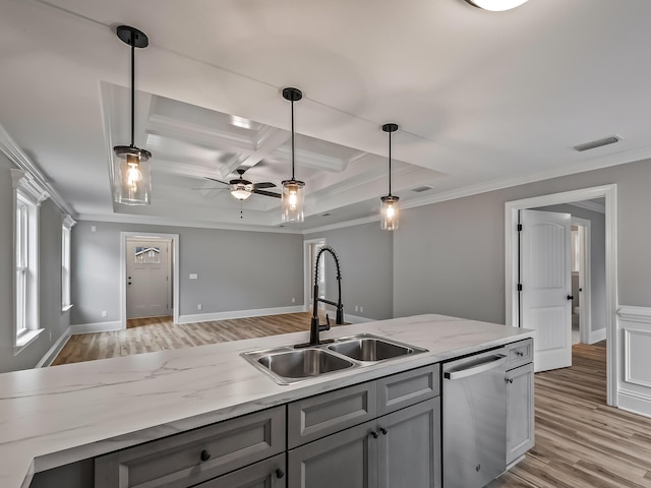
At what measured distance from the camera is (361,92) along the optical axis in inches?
80.1

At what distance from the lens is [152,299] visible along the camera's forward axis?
332 inches

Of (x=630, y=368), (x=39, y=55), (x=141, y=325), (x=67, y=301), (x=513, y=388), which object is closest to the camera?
(x=39, y=55)

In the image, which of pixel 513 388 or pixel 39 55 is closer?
pixel 39 55

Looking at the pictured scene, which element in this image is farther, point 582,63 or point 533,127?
point 533,127

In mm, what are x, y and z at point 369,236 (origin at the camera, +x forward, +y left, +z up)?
(6793, -939, 162)

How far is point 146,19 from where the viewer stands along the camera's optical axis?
140 centimetres

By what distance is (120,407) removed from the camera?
3.54 feet

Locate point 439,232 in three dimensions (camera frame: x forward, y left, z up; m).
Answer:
(4.91, -1.75, 0.18)

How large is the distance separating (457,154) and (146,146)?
3467 mm

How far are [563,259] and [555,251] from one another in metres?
0.21

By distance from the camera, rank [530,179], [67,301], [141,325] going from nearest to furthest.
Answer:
1. [530,179]
2. [67,301]
3. [141,325]

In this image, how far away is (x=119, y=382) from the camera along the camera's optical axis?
130 cm

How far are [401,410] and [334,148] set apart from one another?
3.14m

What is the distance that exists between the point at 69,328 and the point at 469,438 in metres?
7.15

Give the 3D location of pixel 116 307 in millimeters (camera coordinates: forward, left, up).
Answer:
(6625, 4327, -1316)

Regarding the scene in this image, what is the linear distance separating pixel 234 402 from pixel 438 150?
2.84 meters

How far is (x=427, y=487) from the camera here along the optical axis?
165 centimetres

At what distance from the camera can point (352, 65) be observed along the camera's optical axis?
1760mm

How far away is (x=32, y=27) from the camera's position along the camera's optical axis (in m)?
1.43

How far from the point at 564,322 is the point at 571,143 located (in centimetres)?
256

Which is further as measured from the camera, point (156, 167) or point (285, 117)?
point (156, 167)

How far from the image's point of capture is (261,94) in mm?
2061
